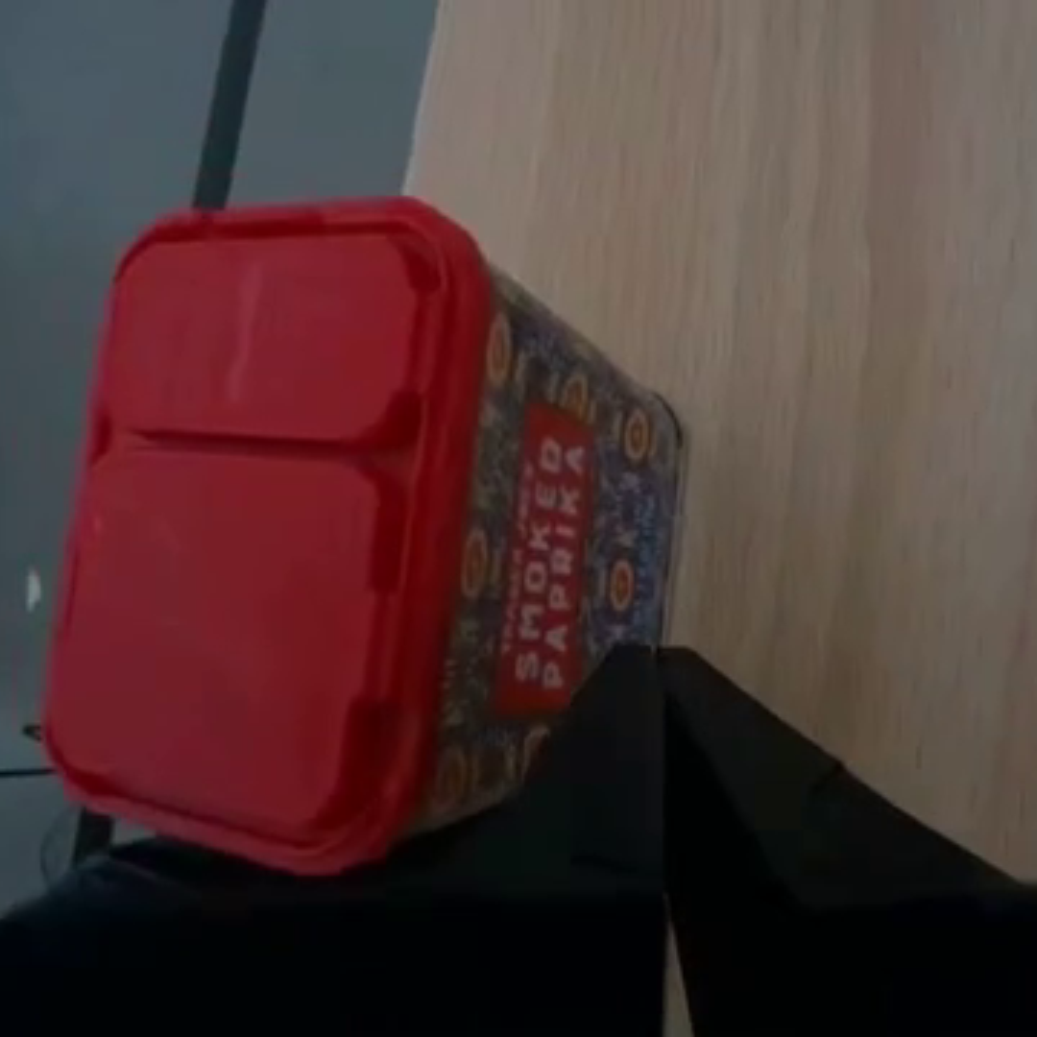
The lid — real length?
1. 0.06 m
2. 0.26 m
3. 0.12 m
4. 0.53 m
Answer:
1.
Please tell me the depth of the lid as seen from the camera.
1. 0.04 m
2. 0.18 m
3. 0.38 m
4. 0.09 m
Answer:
4.
